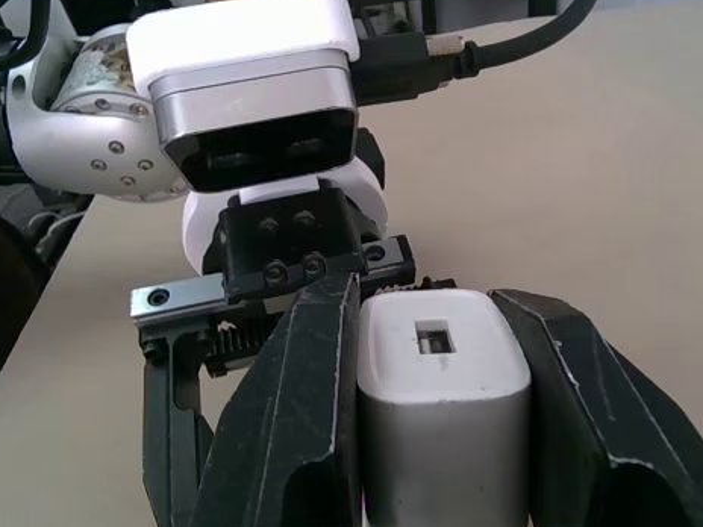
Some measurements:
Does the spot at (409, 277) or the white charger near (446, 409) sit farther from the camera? spot at (409, 277)
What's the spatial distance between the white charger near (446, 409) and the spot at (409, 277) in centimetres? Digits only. 9.5
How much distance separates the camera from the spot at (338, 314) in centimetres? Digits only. 7.7
